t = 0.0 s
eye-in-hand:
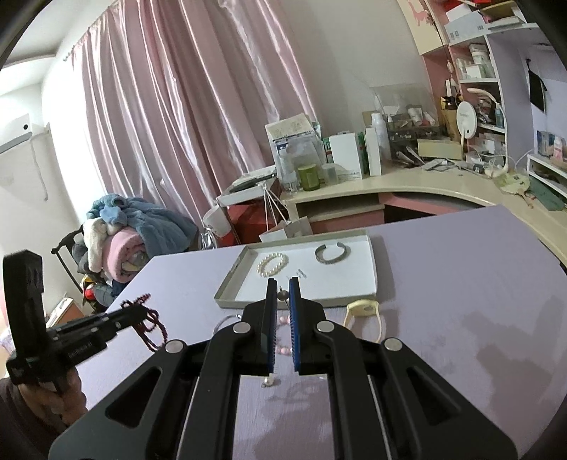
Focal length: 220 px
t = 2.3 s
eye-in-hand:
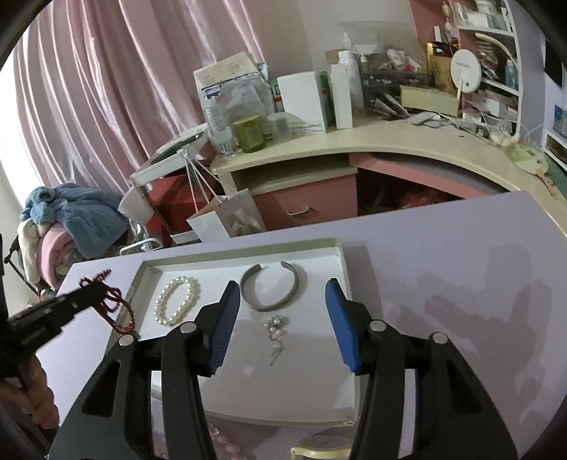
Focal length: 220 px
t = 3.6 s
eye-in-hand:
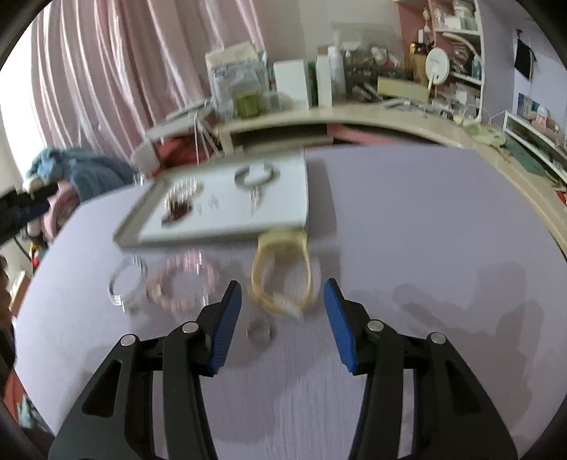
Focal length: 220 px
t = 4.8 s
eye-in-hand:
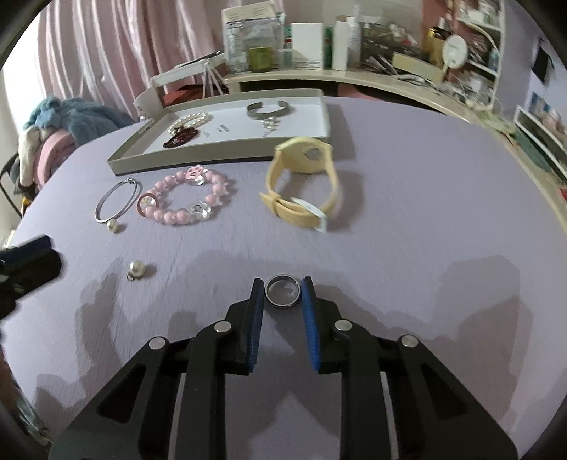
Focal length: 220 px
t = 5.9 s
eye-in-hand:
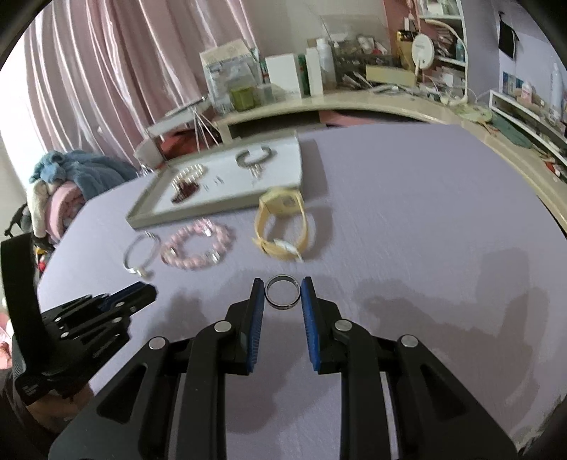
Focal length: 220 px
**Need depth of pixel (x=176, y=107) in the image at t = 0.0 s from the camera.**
957 millimetres

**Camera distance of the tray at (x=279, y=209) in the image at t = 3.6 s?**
286 millimetres

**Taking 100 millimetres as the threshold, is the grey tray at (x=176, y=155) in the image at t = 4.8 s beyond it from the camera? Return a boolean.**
true

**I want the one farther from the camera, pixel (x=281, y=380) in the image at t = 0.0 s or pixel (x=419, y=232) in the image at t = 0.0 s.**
pixel (x=419, y=232) in the image at t = 0.0 s

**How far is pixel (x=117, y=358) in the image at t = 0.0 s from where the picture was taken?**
318 millimetres

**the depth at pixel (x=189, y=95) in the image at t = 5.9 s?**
859 millimetres

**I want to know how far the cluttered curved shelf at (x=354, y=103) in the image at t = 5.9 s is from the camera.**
603 millimetres

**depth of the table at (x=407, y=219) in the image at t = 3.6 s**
237 millimetres

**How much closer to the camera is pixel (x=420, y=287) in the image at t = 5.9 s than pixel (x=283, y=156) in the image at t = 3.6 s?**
199 millimetres

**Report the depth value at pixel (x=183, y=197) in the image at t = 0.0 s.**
1266 millimetres

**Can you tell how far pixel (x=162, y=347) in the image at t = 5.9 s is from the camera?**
62 millimetres

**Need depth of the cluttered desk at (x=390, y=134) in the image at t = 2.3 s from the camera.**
502 millimetres

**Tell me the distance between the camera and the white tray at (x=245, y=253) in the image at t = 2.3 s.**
267 millimetres

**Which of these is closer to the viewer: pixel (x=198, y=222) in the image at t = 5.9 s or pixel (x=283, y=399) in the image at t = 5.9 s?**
pixel (x=283, y=399) in the image at t = 5.9 s

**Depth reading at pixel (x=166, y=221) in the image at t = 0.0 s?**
1183 millimetres

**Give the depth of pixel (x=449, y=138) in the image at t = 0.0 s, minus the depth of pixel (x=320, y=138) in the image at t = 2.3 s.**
232 millimetres

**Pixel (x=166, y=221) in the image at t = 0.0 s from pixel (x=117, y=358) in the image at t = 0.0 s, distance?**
984 millimetres

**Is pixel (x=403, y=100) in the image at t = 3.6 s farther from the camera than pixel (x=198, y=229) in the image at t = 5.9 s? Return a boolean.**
true

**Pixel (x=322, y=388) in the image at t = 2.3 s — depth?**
150 millimetres

